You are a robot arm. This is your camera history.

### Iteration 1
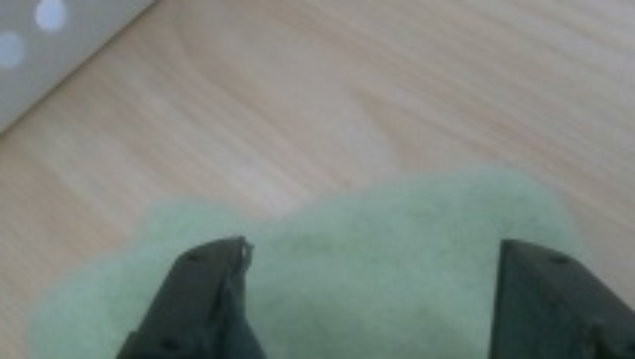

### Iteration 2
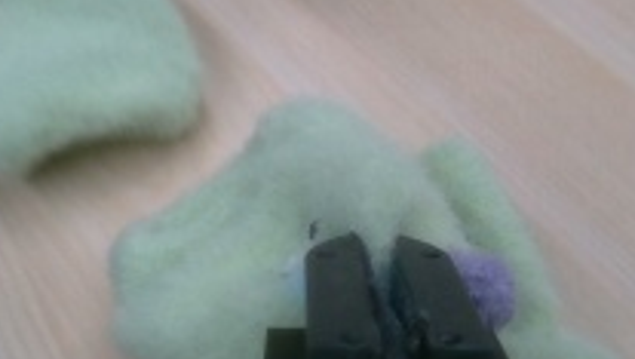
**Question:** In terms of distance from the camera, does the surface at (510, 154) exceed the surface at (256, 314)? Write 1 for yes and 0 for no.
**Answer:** 1

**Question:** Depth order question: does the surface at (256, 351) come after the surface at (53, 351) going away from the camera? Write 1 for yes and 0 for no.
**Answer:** 0

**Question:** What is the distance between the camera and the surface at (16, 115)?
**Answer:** Looks like 0.177 m.

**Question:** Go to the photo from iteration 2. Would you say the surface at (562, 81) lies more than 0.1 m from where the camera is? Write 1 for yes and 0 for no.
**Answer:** 1

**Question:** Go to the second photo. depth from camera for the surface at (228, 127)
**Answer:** Roughly 0.203 m.

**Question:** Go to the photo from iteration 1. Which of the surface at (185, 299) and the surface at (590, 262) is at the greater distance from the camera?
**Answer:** That's the surface at (590, 262).

